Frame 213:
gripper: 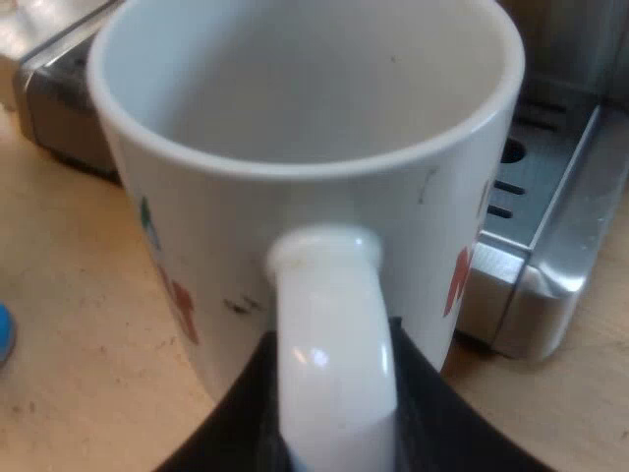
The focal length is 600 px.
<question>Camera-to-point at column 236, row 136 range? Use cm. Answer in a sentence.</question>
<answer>Measured from the camera, the point at column 236, row 136 is 17.4 cm away.</answer>
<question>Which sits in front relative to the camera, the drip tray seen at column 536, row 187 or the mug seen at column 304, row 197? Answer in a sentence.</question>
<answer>For the drip tray seen at column 536, row 187 versus the mug seen at column 304, row 197, closer to the camera is the mug.</answer>
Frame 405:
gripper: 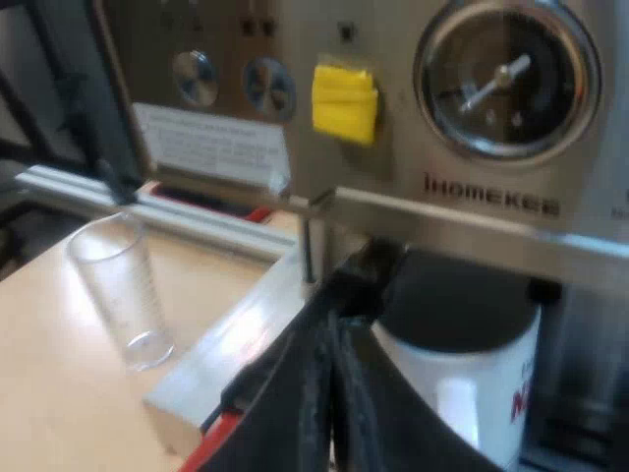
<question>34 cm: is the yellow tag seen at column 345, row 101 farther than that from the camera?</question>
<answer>No.</answer>
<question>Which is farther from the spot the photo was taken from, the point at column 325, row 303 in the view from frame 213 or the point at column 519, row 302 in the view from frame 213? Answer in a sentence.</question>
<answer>Given the point at column 325, row 303 in the view from frame 213 and the point at column 519, row 302 in the view from frame 213, the farther one from the lens is the point at column 519, row 302 in the view from frame 213.</answer>
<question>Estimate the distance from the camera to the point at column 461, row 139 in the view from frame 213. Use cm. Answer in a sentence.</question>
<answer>From the look of it, the point at column 461, row 139 in the view from frame 213 is 10.7 cm from the camera.</answer>
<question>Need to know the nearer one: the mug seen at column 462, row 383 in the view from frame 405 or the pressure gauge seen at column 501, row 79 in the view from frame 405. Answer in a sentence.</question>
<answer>Comparing the mug seen at column 462, row 383 in the view from frame 405 with the pressure gauge seen at column 501, row 79 in the view from frame 405, the nearer to the camera is the pressure gauge.</answer>
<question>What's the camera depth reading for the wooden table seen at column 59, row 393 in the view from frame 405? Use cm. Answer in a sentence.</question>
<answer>The z-distance from the camera to the wooden table seen at column 59, row 393 in the view from frame 405 is 47.3 cm.</answer>
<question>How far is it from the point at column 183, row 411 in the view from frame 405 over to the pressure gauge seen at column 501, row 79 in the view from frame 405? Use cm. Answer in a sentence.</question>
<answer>Going straight from the point at column 183, row 411 in the view from frame 405 to the pressure gauge seen at column 501, row 79 in the view from frame 405 covers 30.2 cm.</answer>
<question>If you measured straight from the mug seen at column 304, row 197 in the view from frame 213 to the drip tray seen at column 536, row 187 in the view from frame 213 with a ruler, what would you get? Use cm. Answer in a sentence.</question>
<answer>The direct distance between the mug seen at column 304, row 197 in the view from frame 213 and the drip tray seen at column 536, row 187 in the view from frame 213 works out to 20.1 cm.</answer>
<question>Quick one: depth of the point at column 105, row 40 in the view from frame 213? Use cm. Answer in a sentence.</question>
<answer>The point at column 105, row 40 in the view from frame 213 sits 12.8 cm from the camera.</answer>
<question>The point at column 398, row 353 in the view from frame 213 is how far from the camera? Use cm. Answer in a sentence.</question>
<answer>From where the picture was taken, the point at column 398, row 353 in the view from frame 213 is about 9.3 cm away.</answer>
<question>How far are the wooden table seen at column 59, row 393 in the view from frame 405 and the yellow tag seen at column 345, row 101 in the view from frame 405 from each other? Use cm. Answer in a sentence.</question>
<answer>A straight line from the wooden table seen at column 59, row 393 in the view from frame 405 to the yellow tag seen at column 345, row 101 in the view from frame 405 would be 40.1 cm long.</answer>
